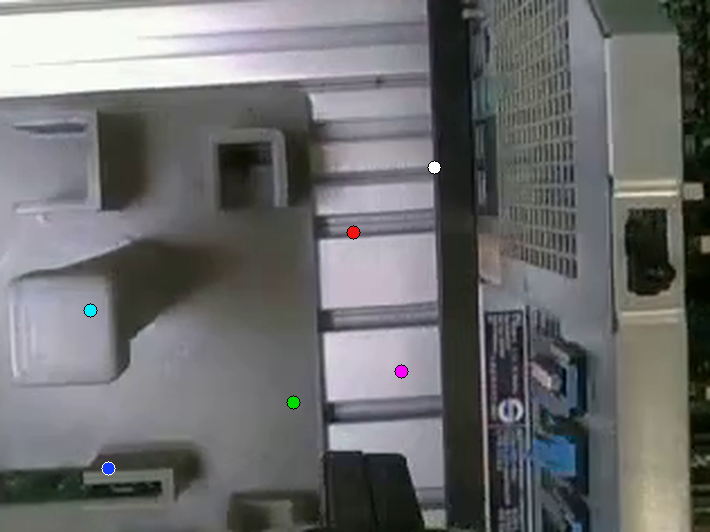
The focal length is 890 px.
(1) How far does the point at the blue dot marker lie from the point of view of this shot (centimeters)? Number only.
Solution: 34.8
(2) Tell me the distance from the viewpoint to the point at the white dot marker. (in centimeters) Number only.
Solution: 36.0
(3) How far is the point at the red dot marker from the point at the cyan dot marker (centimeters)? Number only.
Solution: 16.6
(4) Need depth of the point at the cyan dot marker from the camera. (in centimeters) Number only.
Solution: 22.4
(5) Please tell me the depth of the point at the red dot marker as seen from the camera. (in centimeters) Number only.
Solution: 37.4
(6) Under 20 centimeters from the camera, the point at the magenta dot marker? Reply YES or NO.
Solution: NO.
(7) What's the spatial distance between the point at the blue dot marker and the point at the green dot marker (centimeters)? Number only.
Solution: 7.8
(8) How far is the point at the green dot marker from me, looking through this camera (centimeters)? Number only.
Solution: 37.3
